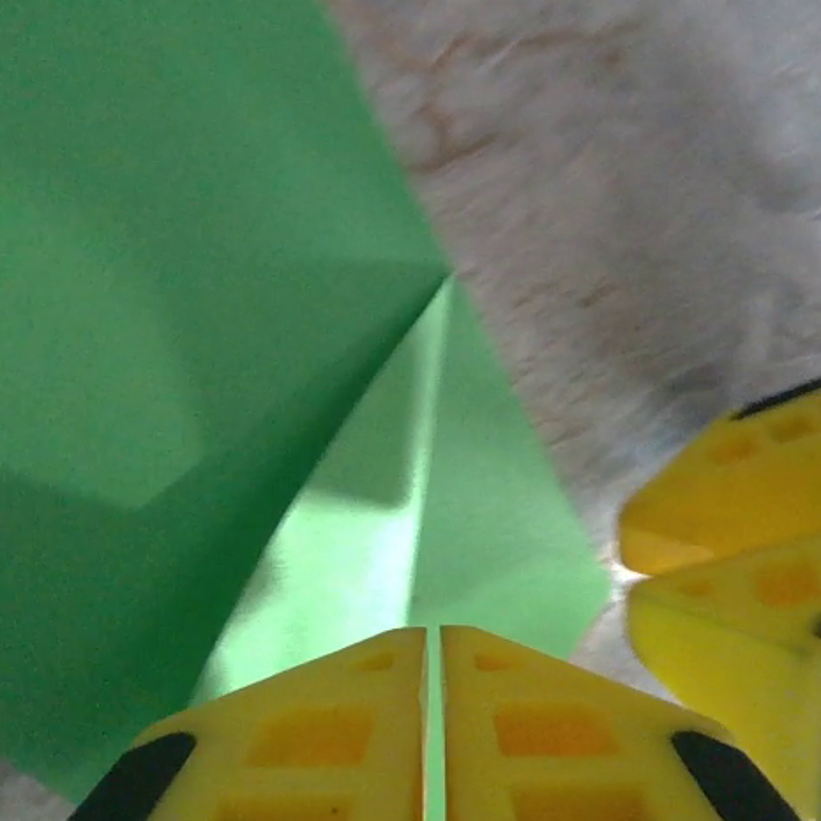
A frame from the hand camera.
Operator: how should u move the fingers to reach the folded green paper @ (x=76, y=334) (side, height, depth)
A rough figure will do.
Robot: Reaching the folded green paper @ (x=76, y=334) means the fingers travel 4 cm to the left, 4 cm up and 1 cm forward.
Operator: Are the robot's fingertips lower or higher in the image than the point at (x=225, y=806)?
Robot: The robot's fingertips are higher in the image.
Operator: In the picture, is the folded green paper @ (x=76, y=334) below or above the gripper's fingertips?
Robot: In the picture, the folded green paper @ (x=76, y=334) is above the gripper's fingertips.
